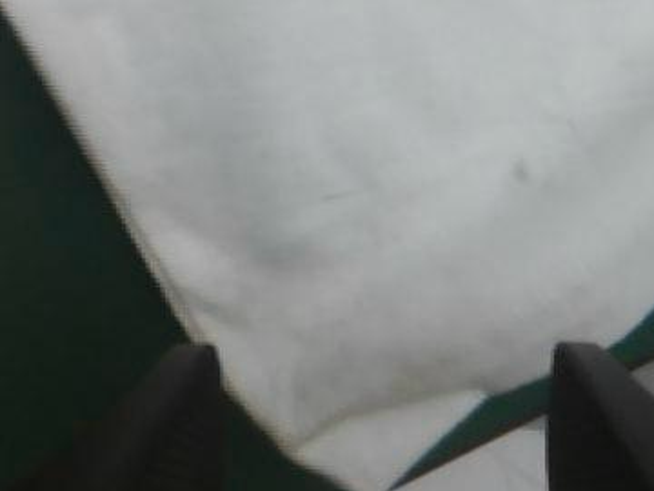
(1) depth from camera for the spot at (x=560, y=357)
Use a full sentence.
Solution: The scene depth at the spot at (x=560, y=357) is 11.3 cm.
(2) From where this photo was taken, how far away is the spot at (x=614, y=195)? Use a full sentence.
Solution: The distance from the camera to the spot at (x=614, y=195) is 16.7 cm.
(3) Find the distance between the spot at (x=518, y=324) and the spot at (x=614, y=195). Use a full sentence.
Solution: The estimated distance from the spot at (x=614, y=195) to the spot at (x=518, y=324) is 3.1 cm.
